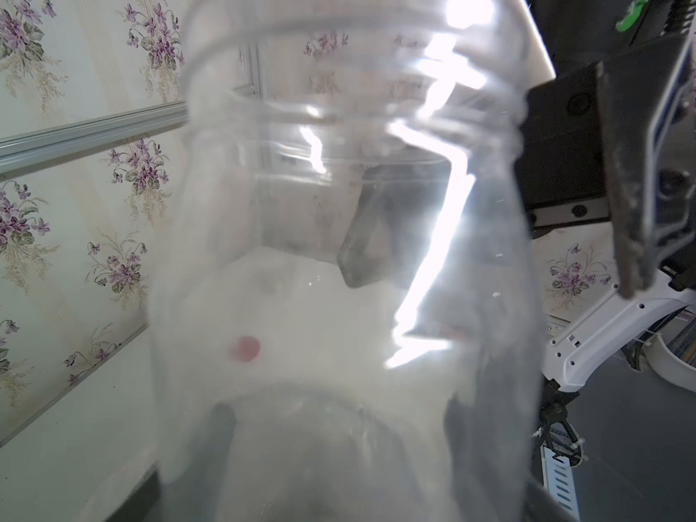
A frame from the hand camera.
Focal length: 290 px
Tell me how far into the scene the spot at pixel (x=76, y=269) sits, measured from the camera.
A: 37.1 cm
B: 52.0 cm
B

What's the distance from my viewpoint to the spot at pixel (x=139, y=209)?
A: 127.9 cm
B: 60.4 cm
B

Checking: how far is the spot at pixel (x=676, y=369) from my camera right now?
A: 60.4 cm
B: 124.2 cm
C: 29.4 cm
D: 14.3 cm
A

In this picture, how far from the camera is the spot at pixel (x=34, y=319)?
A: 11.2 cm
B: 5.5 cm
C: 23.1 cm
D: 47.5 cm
D

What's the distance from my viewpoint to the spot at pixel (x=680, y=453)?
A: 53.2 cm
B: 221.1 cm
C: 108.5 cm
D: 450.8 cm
A

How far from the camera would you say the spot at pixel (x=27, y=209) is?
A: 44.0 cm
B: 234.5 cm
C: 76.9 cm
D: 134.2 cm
A

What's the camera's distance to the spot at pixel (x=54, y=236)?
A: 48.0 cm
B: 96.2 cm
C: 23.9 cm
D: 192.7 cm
A

